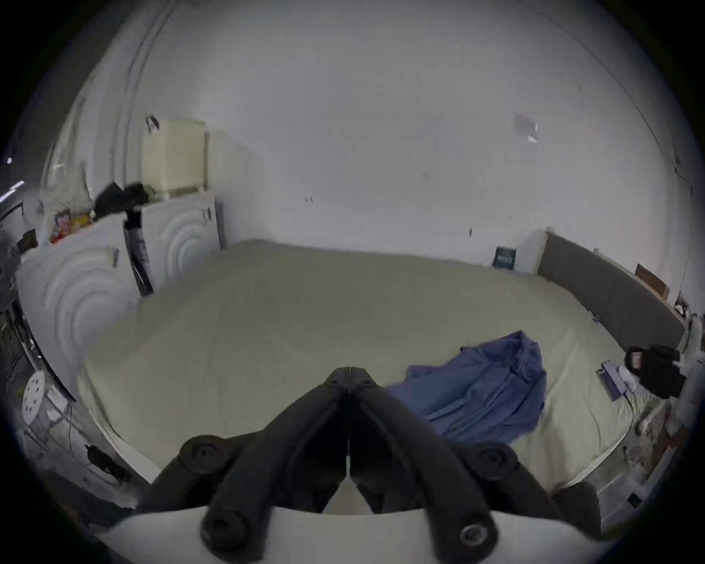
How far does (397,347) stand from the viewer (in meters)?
0.472

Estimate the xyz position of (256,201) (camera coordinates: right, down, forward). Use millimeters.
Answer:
(-599, -508, 1146)

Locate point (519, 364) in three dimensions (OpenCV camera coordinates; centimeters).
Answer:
(35.7, 17.5, 33.1)

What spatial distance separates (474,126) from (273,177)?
1.212 metres

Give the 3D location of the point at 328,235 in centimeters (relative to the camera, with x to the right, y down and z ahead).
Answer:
(-14.6, -28.2, 120.1)

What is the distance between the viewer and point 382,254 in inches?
44.08

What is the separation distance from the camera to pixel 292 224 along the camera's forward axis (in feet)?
3.919

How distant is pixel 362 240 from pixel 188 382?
1.071 m

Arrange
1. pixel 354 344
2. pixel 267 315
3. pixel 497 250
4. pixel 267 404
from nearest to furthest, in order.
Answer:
pixel 267 404, pixel 354 344, pixel 267 315, pixel 497 250

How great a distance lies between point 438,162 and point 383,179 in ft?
1.080

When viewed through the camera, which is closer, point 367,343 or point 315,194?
point 367,343

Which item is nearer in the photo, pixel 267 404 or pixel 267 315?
pixel 267 404

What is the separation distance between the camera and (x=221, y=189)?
3.677ft

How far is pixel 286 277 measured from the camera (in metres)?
0.767

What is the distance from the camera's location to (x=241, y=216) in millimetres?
1195

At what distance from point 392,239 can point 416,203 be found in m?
0.249

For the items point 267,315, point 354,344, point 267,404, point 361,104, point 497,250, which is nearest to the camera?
point 267,404

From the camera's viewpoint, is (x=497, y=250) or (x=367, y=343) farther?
(x=497, y=250)

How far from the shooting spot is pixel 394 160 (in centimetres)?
98.5

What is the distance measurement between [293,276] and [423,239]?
0.771 m

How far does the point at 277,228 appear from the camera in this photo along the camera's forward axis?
1.211 metres

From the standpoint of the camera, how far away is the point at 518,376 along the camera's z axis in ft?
1.050

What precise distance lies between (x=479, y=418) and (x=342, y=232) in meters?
1.095
